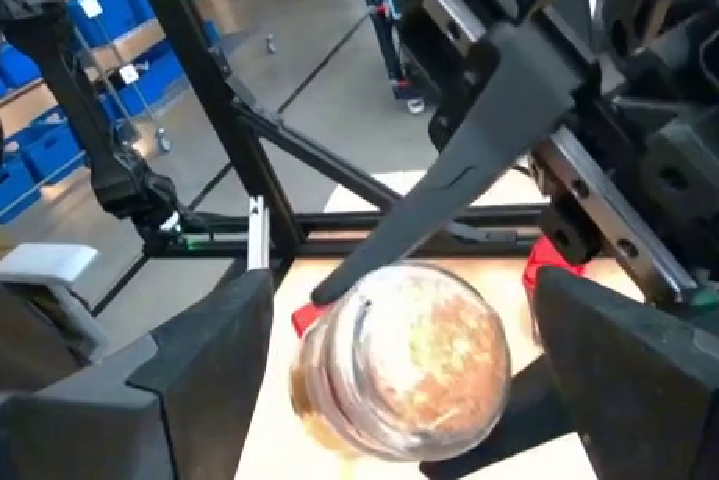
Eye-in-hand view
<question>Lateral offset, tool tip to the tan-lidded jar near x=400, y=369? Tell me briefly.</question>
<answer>Approximately 0.2 cm to the left.</answer>
